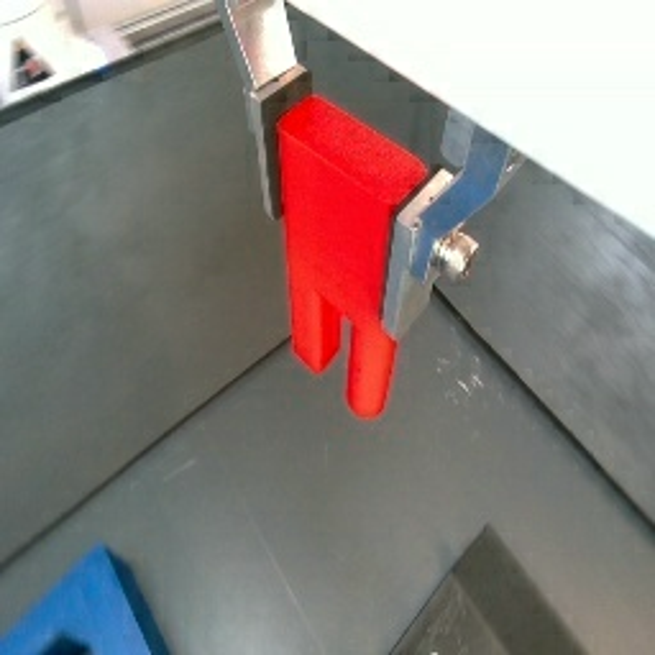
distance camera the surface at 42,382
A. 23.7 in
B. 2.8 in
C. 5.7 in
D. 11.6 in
D
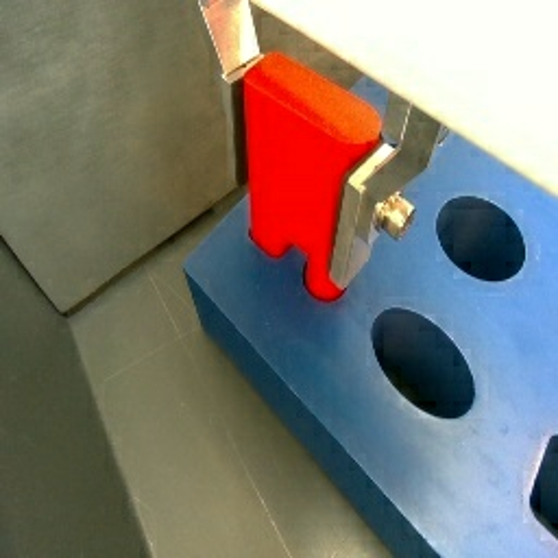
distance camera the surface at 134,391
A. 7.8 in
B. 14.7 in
A
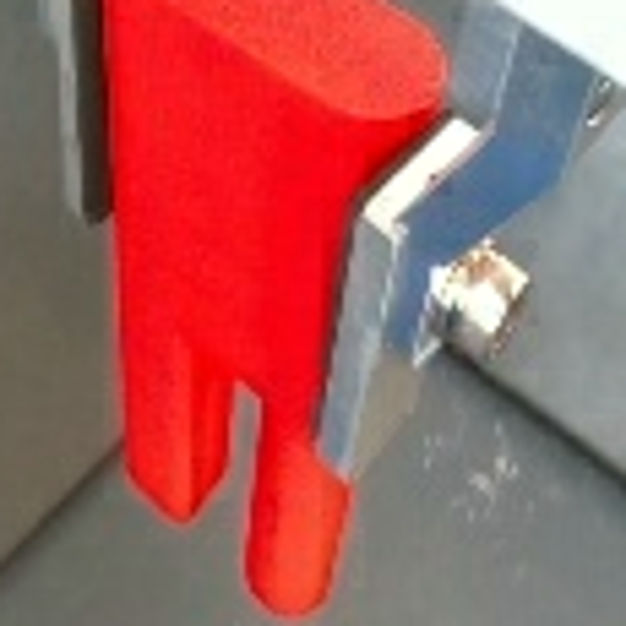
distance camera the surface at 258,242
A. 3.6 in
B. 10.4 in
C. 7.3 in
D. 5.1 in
D
